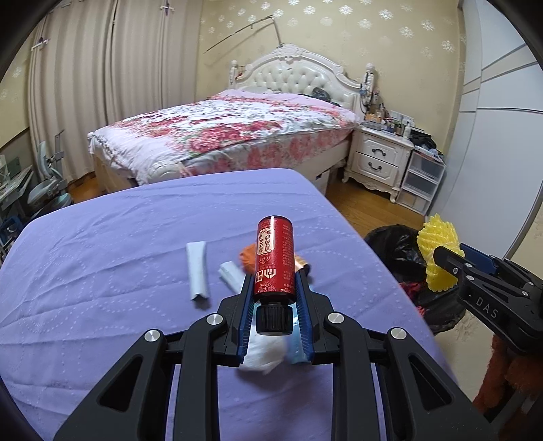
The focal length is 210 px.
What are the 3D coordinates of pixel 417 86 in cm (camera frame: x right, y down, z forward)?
(135.4, -134.1, 127.2)

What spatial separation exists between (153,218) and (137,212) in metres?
0.05

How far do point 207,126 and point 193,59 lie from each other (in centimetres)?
266.7

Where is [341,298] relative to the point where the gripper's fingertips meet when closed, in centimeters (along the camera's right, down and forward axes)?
(7.1, 4.0, 7.4)

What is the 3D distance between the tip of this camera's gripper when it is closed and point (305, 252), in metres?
0.13

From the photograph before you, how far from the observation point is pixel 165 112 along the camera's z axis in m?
1.33

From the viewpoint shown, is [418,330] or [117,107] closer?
[418,330]

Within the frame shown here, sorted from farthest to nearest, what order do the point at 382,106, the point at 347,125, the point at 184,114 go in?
the point at 382,106
the point at 347,125
the point at 184,114

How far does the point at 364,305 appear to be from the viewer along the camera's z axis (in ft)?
0.64

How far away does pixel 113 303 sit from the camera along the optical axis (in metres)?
0.17

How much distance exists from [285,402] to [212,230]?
0.748 feet

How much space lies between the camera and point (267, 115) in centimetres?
100.3

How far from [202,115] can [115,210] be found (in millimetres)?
928

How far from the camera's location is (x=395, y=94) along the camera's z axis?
4.771 ft

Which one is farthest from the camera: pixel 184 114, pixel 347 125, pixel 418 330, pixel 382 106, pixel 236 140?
pixel 382 106

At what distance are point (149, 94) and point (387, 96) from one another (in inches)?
111.45

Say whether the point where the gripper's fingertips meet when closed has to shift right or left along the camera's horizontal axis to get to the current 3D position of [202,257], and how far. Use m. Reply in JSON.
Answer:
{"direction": "left", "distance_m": 0.083}

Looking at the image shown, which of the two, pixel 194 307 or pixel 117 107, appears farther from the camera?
pixel 117 107

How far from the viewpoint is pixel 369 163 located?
160.4cm

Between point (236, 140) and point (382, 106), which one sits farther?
point (382, 106)

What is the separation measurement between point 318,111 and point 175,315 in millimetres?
1550

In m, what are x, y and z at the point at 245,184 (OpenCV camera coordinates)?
(-0.054, -0.081, 0.383)

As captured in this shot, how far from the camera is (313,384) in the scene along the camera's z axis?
0.14 m

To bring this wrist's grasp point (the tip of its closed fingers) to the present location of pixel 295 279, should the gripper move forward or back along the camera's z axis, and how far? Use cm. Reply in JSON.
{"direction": "back", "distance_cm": 2.1}

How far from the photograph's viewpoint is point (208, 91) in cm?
268.4

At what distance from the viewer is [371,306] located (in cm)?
19.5

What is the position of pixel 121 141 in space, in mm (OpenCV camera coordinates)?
(-660, -374, 660)
